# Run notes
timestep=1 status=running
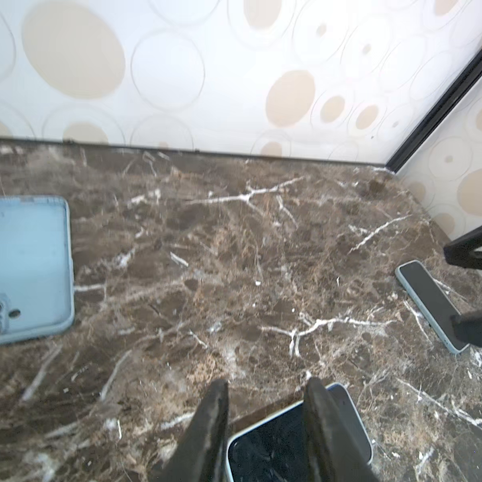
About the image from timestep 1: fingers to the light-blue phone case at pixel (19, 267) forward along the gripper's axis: 16 cm.
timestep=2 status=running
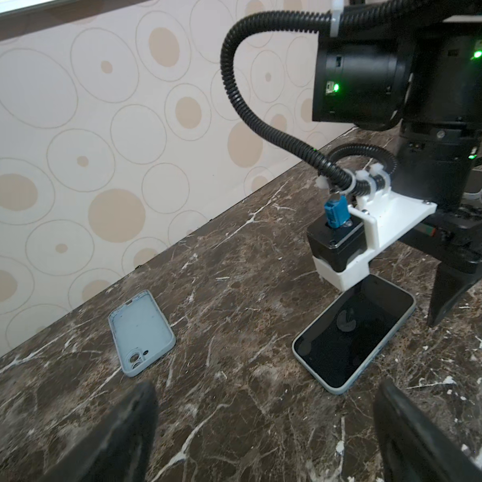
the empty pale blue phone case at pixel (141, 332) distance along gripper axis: 25 cm.
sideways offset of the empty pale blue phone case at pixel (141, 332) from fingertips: Left 19 cm.
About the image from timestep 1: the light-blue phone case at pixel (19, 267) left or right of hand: Left.
